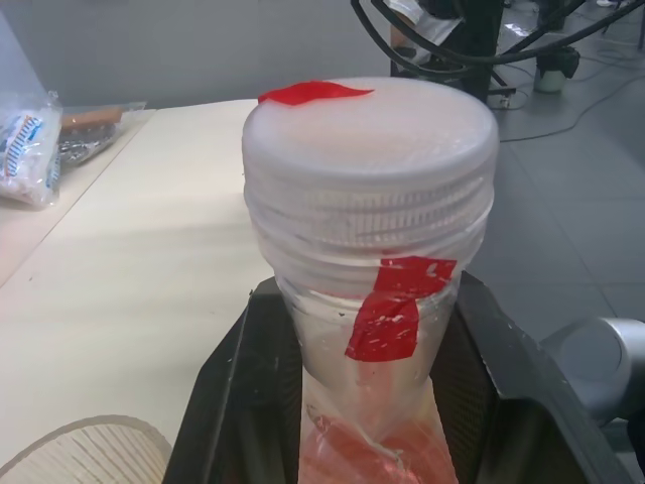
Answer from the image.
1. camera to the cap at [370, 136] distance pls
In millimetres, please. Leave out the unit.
59
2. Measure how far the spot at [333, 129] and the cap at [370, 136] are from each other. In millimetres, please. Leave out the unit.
6
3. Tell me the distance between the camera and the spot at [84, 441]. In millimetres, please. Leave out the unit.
140
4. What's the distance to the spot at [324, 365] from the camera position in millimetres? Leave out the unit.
70
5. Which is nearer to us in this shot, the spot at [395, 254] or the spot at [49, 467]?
spot at [395, 254]
